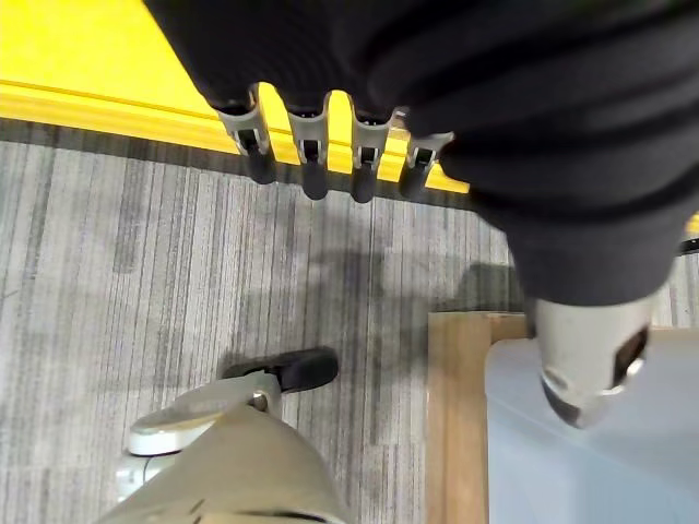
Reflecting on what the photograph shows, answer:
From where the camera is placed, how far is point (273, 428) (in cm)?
23.9

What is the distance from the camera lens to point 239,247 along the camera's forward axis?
0.599 meters

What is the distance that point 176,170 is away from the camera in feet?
1.936

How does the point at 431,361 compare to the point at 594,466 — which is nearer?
the point at 594,466

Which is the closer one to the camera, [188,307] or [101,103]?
[101,103]

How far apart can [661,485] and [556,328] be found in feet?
1.055

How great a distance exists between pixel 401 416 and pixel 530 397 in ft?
0.776

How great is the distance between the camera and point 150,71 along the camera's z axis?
378mm

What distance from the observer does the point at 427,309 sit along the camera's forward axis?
651 mm

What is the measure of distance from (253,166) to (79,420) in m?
0.603

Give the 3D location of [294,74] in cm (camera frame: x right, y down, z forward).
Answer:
(-1.4, -4.6, 7.6)

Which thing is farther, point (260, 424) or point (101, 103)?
point (101, 103)

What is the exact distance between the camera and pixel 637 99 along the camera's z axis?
0.047 metres

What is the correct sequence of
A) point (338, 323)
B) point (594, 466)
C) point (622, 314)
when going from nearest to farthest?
point (622, 314) → point (594, 466) → point (338, 323)

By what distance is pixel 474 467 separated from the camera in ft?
1.961

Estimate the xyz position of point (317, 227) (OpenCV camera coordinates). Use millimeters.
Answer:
(-72, -100, 627)

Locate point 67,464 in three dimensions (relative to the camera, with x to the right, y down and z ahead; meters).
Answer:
(-0.443, 0.281, 0.521)

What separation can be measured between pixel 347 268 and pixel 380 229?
0.320ft

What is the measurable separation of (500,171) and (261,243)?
57.8cm

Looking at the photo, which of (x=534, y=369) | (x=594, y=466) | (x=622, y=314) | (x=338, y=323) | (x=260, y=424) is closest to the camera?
(x=622, y=314)

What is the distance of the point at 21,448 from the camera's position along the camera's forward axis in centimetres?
50.9

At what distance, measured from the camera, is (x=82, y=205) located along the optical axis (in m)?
0.555

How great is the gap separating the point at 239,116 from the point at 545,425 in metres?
0.486
